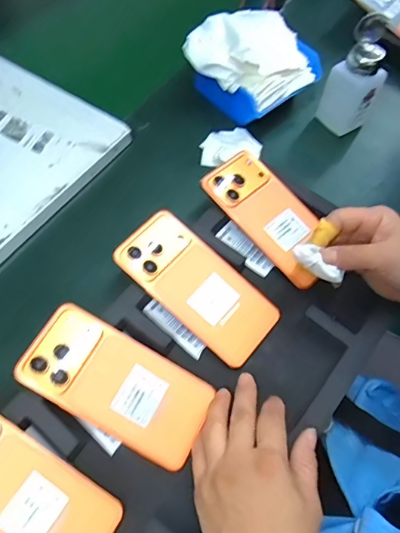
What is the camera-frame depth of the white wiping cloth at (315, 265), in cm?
39.4
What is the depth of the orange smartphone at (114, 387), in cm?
37.0
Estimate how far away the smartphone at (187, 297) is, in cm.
41.8
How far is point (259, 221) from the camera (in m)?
0.455
